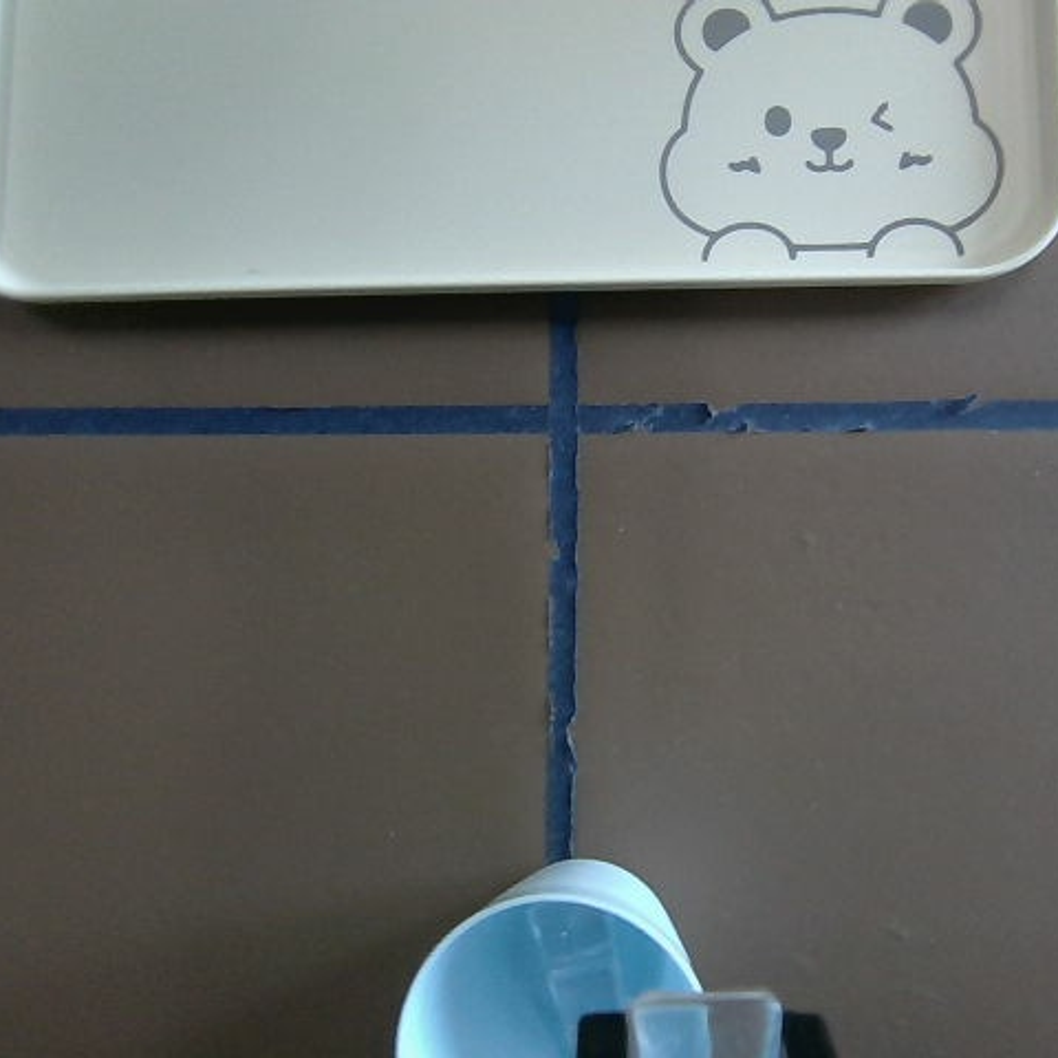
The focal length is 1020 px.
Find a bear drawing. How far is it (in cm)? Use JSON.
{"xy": [836, 133], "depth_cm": 34.2}
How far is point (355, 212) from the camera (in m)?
0.35
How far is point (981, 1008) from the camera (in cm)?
31.6
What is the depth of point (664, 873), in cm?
32.5
